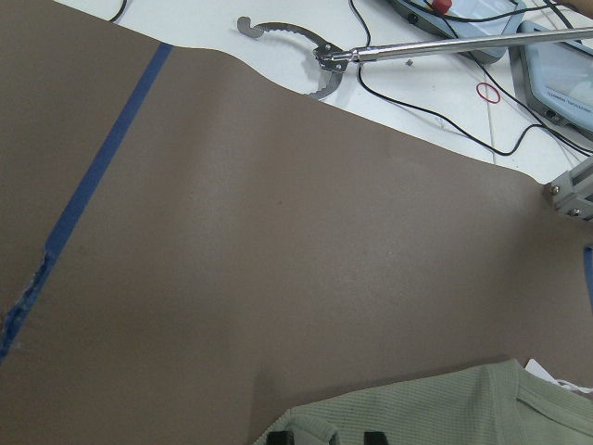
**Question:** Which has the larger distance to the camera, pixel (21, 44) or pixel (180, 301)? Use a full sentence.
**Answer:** Ranking pixel (21, 44) and pixel (180, 301) by depth, the farther comes out as pixel (21, 44).

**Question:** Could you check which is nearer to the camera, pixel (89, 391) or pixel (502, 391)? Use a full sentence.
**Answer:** Of pixel (89, 391) and pixel (502, 391), the one in front from the camera's view is pixel (89, 391).

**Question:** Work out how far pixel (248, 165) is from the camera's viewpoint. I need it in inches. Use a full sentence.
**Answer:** Pixel (248, 165) lies at roughly 12.5 inches from the camera.

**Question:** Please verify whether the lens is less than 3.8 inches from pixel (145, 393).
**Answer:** no

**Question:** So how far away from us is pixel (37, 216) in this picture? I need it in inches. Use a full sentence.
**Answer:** Seen from the camera, pixel (37, 216) lies at a depth of 9.9 inches.

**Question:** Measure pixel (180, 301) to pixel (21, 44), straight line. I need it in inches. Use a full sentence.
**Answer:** A string stretched from pixel (180, 301) to pixel (21, 44) would measure 8.8 inches.

